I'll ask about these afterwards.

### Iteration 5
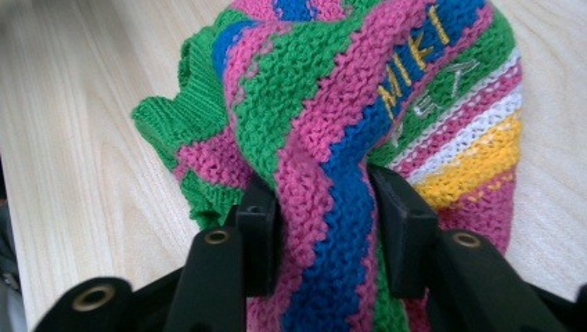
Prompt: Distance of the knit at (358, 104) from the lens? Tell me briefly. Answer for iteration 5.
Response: The knit at (358, 104) sits about 76 mm away.


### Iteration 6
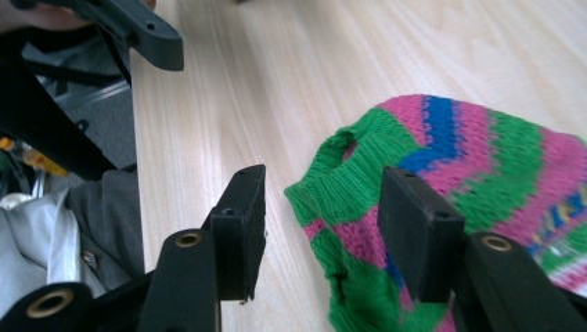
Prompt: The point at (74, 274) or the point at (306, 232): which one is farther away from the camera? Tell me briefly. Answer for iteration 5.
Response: The point at (74, 274), it's more distant.

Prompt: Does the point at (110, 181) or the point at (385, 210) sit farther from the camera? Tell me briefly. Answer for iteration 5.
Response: I'd go with the point at (110, 181).

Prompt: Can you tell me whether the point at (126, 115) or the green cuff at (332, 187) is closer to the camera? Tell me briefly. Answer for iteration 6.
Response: Should be the green cuff at (332, 187).

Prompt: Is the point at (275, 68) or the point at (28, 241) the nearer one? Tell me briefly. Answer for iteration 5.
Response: The point at (275, 68) is nearer the lens.

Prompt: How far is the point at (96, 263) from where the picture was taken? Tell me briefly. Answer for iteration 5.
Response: The point at (96, 263) sits about 145 mm away.

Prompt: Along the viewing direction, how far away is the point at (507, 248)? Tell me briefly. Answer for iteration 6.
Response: 62 mm or so.

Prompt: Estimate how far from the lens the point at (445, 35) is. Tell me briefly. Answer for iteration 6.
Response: 207 mm, roughly.

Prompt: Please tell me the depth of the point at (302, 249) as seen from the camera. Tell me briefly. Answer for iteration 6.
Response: Looks like 170 mm.

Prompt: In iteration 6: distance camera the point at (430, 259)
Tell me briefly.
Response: Looks like 69 mm.

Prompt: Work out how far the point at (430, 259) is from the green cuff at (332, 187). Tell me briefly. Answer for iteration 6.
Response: Roughly 62 mm in a straight line.

